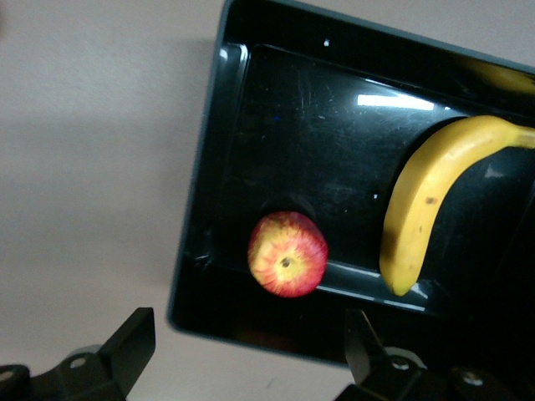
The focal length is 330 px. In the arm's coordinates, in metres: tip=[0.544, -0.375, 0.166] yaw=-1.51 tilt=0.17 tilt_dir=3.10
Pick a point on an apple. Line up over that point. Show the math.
Apple: pixel (287, 265)
Going straight down, the gripper lands at: (259, 246)
Gap right in the picture ≈ 0.022 m
Gap up in the picture ≈ -0.015 m
Picture right, in the arm's axes = (cos(yaw), sin(yaw)) = (cos(-1.51), sin(-1.51)) = (0.061, -0.998)
Picture up, in the arm's axes = (-sin(yaw), cos(yaw)) = (0.998, 0.061)
Move = gap right * picture right + gap up * picture up = 0.022 * (0.061, -0.998) + (-0.015) * (0.998, 0.061) = (-0.014, -0.023) m
Goal = tip + move = (0.544, -0.375) + (-0.014, -0.023) = (0.530, -0.398) m
Distance to move = sqrt((-0.014)^2 + (-0.023)^2) = 0.027 m
Lined up to begin with (within 0.02 m)? 0.027 >= 0.02, so no
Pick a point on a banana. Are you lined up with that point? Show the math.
Banana: pixel (422, 209)
Going straight down, the gripper lands at: (259, 246)
Gap right in the picture ≈ 0.141 m
Gap up in the picture ≈ 0.023 m
Picture right, in the arm's axes = (cos(yaw), sin(yaw)) = (cos(-1.51), sin(-1.51)) = (0.061, -0.998)
Picture up, in the arm's axes = (-sin(yaw), cos(yaw)) = (0.998, 0.061)
Move = gap right * picture right + gap up * picture up = 0.141 * (0.061, -0.998) + 0.023 * (0.998, 0.061) = (0.032, -0.139) m
Goal = tip + move = (0.544, -0.375) + (0.032, -0.139) = (0.576, -0.514) m
Distance to move = sqrt(0.032^2 + (-0.139)^2) = 0.143 m
Lined up (within 0.02 m)? 0.143 >= 0.02, so no
